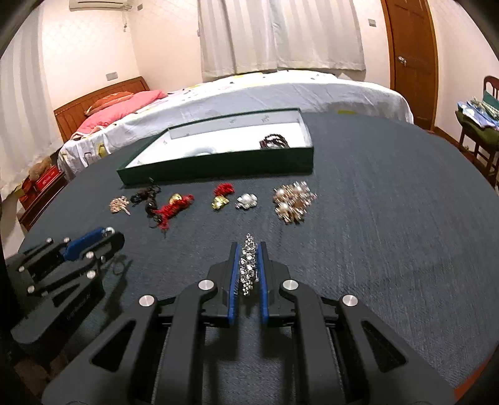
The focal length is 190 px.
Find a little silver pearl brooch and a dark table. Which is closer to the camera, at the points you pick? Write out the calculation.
Little silver pearl brooch: pixel (246, 201), depth ≈ 20.3 cm
Dark table: pixel (374, 234), depth ≈ 14.5 cm
Comparison: 14.5 < 20.3
Answer: dark table
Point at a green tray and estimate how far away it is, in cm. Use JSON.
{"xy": [218, 169], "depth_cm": 25.5}
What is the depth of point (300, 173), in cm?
23.8
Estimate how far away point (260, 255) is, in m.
0.107
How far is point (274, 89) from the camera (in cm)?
53.4
